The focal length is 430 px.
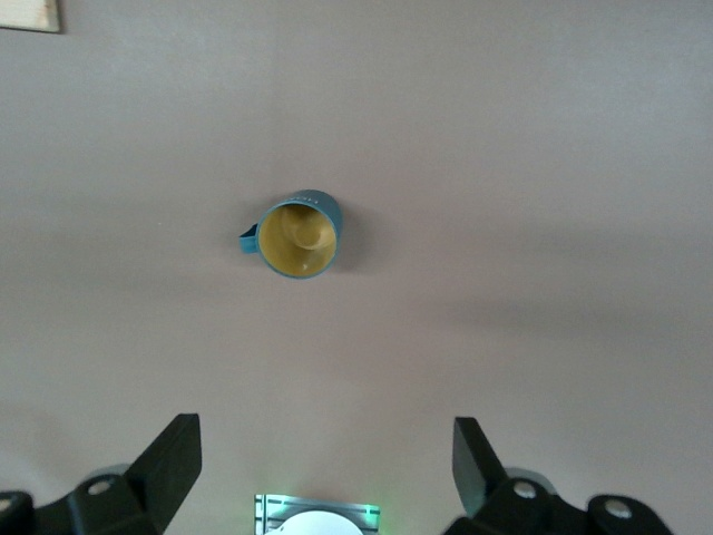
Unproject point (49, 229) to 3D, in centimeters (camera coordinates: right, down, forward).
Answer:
(-39.4, -5.1, 54.3)

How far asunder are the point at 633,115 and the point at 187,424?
0.529 metres

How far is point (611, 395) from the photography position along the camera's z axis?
582 millimetres

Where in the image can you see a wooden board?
(27,12)

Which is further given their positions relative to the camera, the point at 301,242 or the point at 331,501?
the point at 331,501

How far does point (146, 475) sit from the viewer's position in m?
0.113

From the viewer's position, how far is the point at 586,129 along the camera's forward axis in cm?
47.3

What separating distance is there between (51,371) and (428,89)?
638 millimetres

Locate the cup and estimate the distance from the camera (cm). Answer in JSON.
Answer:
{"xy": [296, 235], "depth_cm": 52.8}

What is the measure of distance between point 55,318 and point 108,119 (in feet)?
0.938

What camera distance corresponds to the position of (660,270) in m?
0.521

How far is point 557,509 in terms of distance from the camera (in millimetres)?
101

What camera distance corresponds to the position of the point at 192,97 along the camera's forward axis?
48.3 cm

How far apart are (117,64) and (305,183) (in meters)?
0.244

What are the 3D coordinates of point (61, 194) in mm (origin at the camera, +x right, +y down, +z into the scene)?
(-367, -92, 527)

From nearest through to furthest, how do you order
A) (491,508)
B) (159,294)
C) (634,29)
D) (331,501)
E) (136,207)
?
(491,508)
(634,29)
(136,207)
(159,294)
(331,501)

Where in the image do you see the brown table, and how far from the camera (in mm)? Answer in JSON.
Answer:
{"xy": [534, 166], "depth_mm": 489}

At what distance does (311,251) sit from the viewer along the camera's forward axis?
1.729 ft

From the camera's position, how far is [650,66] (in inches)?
17.69

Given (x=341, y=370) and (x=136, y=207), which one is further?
(x=341, y=370)
